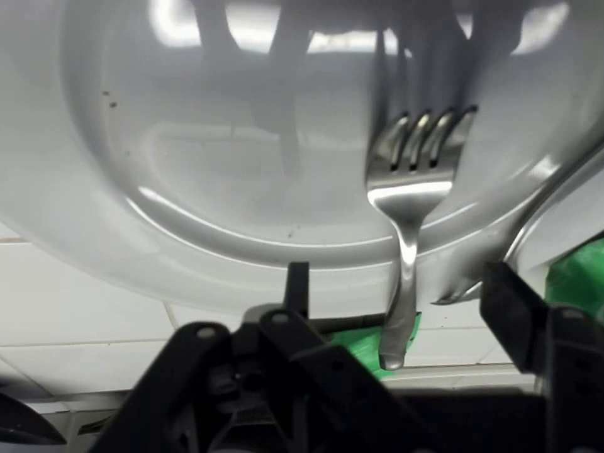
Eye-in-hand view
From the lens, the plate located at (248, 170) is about 150 millimeters away.
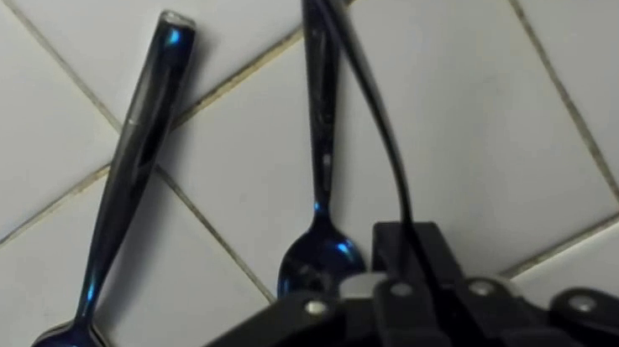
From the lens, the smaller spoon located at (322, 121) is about 174 millimeters away.
